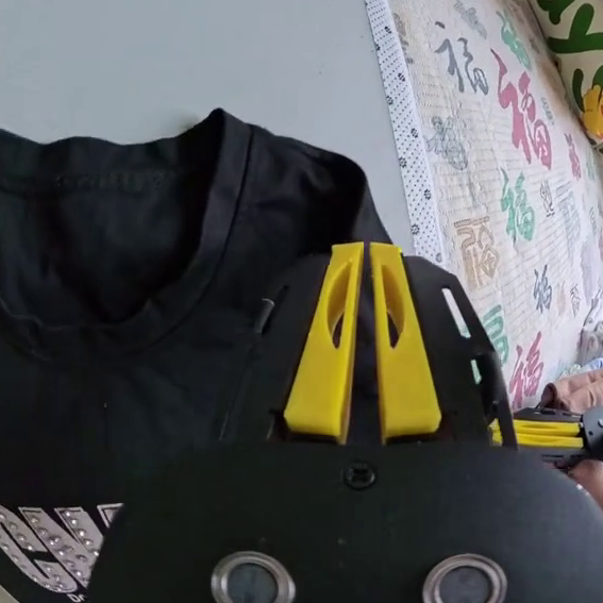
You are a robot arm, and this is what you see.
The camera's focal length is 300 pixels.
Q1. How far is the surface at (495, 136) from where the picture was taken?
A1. 28.6 cm

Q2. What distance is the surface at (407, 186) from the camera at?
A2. 22.8 cm

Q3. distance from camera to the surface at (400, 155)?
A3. 22.2 cm

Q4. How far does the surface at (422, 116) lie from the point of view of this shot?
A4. 23.6 cm

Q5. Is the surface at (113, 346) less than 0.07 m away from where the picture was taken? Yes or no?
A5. no

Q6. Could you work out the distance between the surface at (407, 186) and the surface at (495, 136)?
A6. 19.9 cm

